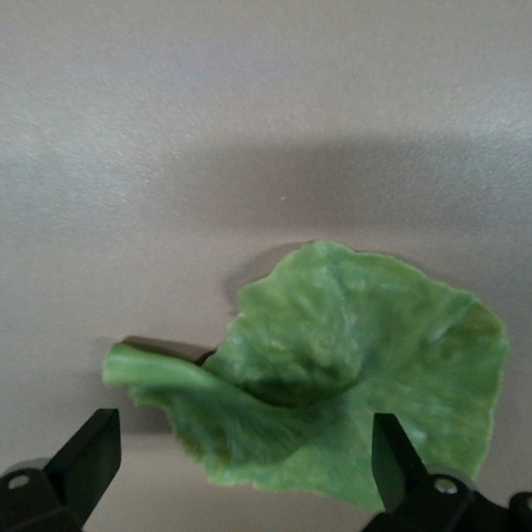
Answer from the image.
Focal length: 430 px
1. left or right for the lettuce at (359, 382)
To line up with the lettuce at (359, 382), the gripper must shift right.
